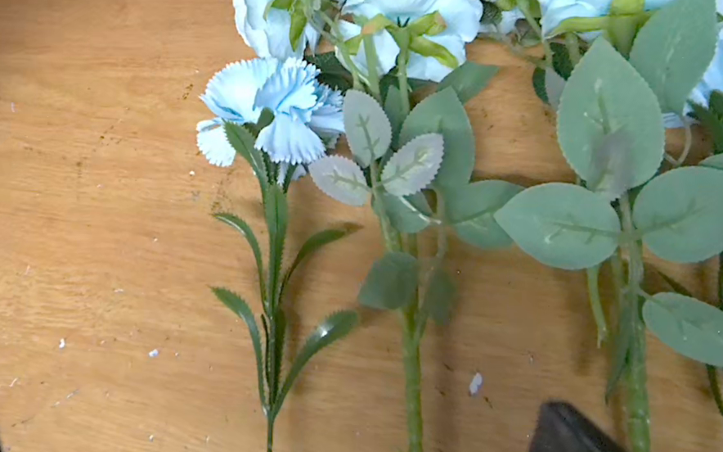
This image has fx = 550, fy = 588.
The camera is separated from the surface at (655,384) by 24.5 cm.
The image puts the surface at (719,228) at a depth of 22.8 cm.
The surface at (427,295) is at a depth of 23.8 cm.
In the real scene, the surface at (655,384) and the surface at (56,20) are separated by 39.6 cm, point to point.
Of the surface at (56,20) and the surface at (365,394), the one farther from the camera is the surface at (56,20).
The image puts the surface at (96,45) at a depth of 34.1 cm.
The surface at (615,18) is at a depth of 26.4 cm.
